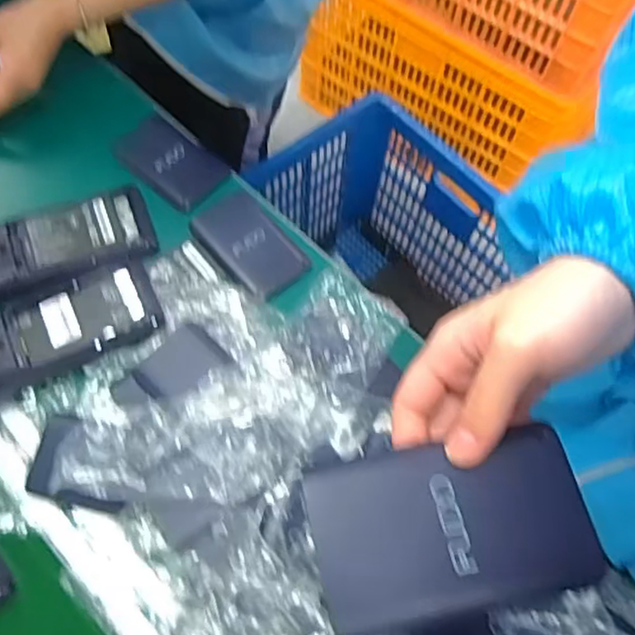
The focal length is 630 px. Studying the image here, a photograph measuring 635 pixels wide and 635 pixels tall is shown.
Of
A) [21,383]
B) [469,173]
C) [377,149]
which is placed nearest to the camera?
[21,383]

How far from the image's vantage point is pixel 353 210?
53.46 inches

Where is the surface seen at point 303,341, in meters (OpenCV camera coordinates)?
(-0.012, 0.021, 0.541)

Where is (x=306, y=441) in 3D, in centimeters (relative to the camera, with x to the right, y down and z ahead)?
(-0.9, 9.7, 48.7)

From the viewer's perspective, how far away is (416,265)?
1.347 metres

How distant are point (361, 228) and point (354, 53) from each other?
1.243 ft

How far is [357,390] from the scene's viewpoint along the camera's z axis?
52.7cm

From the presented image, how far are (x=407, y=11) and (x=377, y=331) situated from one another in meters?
0.891

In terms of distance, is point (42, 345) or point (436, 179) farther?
point (436, 179)

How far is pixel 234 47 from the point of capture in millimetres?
799

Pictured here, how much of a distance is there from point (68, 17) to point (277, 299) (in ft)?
1.163

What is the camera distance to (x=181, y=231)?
61.1cm

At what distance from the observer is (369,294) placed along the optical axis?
1.900 feet

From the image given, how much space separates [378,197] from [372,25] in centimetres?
34.6

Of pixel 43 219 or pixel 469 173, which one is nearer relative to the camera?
pixel 43 219

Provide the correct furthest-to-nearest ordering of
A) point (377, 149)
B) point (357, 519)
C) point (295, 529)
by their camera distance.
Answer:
point (377, 149) > point (295, 529) > point (357, 519)

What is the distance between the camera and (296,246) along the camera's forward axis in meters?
0.603

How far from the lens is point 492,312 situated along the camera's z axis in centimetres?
26.9

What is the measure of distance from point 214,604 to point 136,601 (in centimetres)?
9.5

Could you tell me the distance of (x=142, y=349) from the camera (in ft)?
1.760

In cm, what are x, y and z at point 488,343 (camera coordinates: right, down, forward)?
(7.1, 1.1, 26.3)

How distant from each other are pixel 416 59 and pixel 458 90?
105mm

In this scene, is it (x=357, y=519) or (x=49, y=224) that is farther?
(x=49, y=224)
